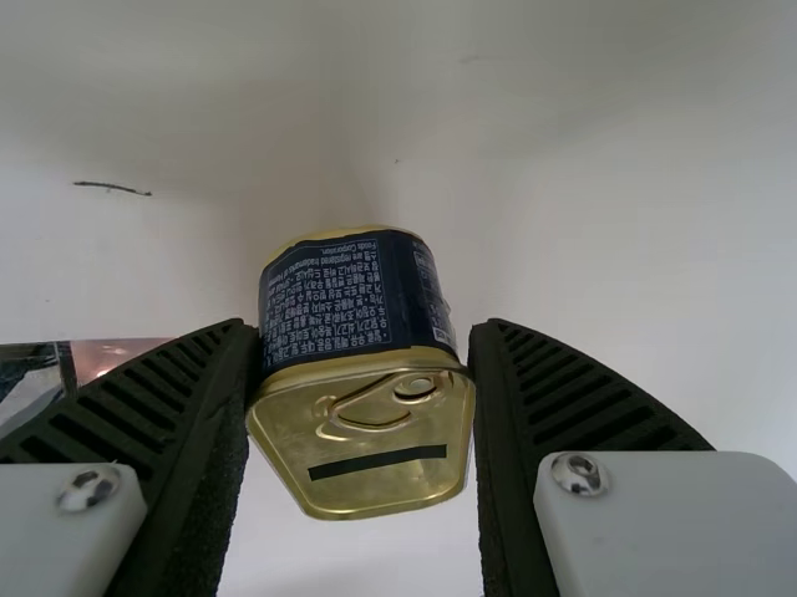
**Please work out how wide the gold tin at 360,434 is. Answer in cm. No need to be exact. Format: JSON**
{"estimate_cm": 5}

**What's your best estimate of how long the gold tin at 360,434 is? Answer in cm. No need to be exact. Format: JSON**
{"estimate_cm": 8}

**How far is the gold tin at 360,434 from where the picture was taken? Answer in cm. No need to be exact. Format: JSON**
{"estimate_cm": 12}

